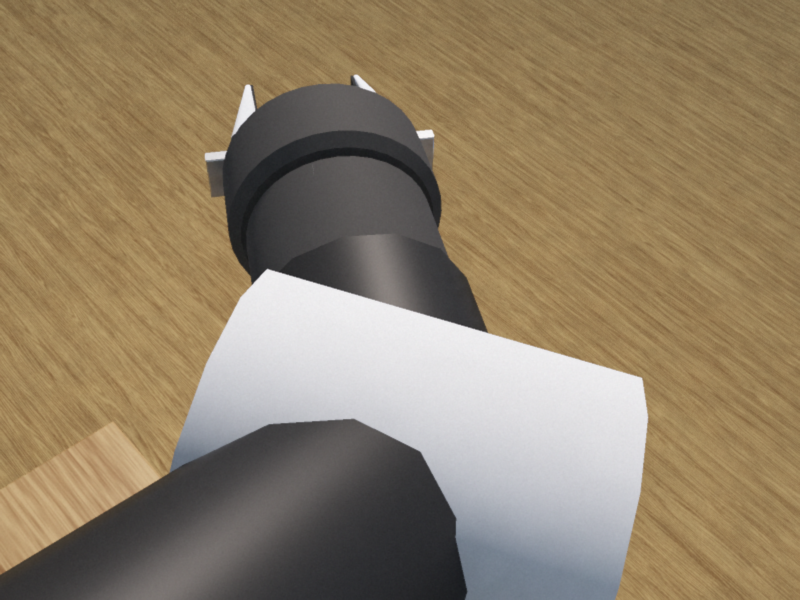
Is pixel <365, 440> further away from the camera than pixel <460, 319>? Write 1 for yes and 0 for no.
=> 0
Distance of pixel <282, 21> relative to pixel <121, 365>?
=> roughly 1.21 meters
Pixel <96, 82> — depth?
=> roughly 2.24 meters
Who is nearer to the camera, pixel <282, 21> or pixel <121, 365>?
=> pixel <121, 365>
I need to know if pixel <440, 427> is closer than 0.14 meters to the camera. Write 1 for yes and 0 for no.
=> 0
In three-dimensional space, how far apart are pixel <96, 82> and pixel <440, 427>?
=> roughly 2.22 meters
I'd like the distance from the camera to pixel <49, 56>.
=> roughly 2.28 meters
